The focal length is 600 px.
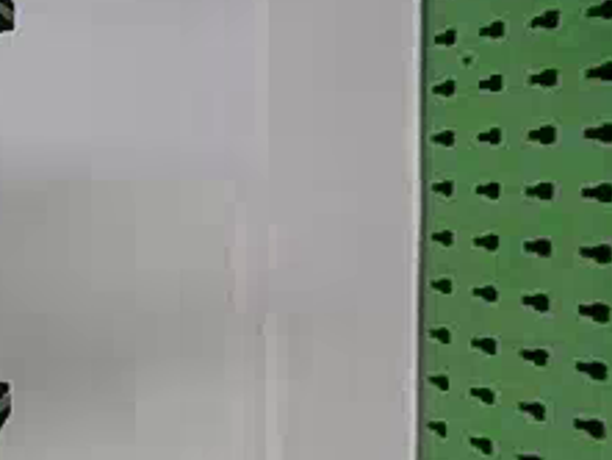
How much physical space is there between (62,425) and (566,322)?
0.410 m

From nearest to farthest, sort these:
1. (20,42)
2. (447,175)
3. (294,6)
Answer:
(20,42) → (294,6) → (447,175)

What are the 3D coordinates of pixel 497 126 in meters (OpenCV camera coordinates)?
(0.177, -0.097, 0.559)

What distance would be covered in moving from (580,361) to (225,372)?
301 millimetres

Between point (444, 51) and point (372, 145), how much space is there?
5.00 inches

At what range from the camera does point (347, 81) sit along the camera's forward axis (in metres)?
0.533

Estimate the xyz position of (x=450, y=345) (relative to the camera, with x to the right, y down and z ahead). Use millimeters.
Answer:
(144, 115, 613)

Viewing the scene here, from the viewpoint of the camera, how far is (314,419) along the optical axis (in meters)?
0.537

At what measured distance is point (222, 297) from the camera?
45.5 cm

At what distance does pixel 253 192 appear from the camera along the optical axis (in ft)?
1.536

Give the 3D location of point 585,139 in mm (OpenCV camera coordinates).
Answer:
(233, -76, 505)

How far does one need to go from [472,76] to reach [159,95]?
0.316 metres

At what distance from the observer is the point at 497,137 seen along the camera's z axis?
0.567 meters

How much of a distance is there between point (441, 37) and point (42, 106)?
1.326 ft

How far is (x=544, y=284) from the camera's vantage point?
0.539 metres

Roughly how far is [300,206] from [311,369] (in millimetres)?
145

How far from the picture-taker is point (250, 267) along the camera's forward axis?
1.546ft

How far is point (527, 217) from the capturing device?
21.47 inches

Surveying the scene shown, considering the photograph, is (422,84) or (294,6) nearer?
(294,6)

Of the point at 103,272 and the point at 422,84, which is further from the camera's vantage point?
the point at 422,84

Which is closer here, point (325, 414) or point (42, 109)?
point (42, 109)

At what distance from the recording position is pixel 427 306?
627 mm

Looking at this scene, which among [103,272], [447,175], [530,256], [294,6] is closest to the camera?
[103,272]
